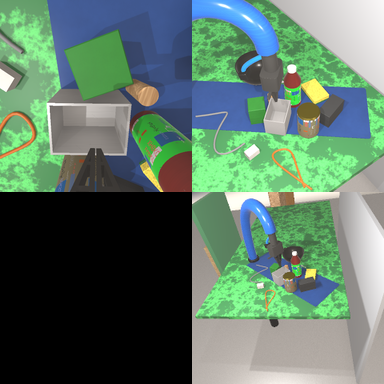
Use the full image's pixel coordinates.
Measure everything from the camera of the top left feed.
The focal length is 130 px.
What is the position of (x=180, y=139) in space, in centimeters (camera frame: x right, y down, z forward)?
(9.5, 4.9, 15.4)

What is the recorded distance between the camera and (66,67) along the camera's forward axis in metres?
0.211

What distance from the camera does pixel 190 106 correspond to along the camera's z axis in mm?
239

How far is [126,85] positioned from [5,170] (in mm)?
300

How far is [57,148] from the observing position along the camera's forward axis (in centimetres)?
17.6

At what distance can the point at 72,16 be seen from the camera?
0.625ft

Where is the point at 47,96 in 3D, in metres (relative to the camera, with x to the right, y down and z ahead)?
(-0.084, 0.000, 0.225)

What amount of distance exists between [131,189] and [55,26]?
32.0 cm

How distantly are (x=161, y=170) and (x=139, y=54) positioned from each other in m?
0.160

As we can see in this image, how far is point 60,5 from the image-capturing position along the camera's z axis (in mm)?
186

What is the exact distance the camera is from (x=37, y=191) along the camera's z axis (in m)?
0.282

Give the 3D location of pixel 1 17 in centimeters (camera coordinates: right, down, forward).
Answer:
(-14.2, -11.7, 18.8)

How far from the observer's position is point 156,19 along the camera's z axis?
0.647 feet

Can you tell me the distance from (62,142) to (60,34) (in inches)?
6.39

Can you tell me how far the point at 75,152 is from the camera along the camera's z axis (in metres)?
0.170

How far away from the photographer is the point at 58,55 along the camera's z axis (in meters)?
0.205
